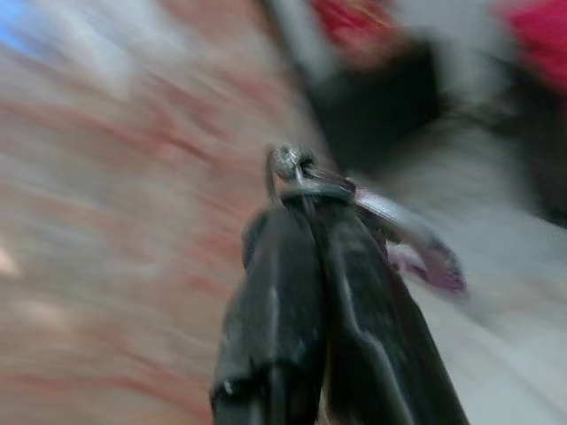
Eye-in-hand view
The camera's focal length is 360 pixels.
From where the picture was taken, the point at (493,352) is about 32 inches away.
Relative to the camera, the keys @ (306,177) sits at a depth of 4 inches.
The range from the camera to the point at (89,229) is 18 inches.
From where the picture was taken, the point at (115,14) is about 16 inches away.
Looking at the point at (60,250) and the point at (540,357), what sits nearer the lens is the point at (60,250).
